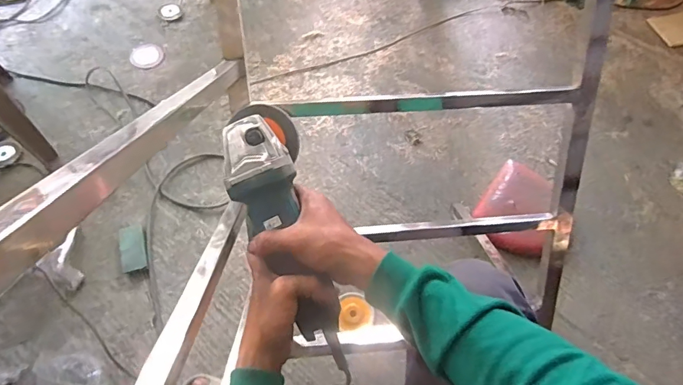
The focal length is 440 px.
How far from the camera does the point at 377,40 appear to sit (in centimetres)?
149.1

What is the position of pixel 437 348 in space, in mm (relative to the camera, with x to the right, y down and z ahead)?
(88, 142, 404)

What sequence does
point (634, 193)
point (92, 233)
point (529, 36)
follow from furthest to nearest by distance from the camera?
point (529, 36)
point (634, 193)
point (92, 233)

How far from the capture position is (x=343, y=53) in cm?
145.9

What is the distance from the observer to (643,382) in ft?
3.349

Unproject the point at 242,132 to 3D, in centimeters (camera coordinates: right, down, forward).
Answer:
(-10.9, -6.6, 47.9)

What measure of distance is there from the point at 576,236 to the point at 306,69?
3.057 feet

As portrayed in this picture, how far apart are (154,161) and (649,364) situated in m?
1.355

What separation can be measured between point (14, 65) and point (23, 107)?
0.197 metres

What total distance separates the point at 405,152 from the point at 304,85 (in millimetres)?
391

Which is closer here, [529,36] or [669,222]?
[669,222]

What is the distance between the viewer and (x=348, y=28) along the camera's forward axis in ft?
4.962

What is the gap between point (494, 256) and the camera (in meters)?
0.977

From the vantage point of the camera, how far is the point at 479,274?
19.77 inches

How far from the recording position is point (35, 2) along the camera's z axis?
60.18 inches

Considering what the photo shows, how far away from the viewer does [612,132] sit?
1350 millimetres

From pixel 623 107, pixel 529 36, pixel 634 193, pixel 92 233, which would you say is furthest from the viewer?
pixel 529 36

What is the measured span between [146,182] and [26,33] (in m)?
0.800

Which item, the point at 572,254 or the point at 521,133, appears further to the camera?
the point at 521,133

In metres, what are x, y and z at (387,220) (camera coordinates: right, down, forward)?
(0.124, 0.075, 1.171)

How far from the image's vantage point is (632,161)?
1304 mm

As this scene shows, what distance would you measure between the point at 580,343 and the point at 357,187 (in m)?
0.667

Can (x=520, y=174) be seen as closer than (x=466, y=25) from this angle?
Yes
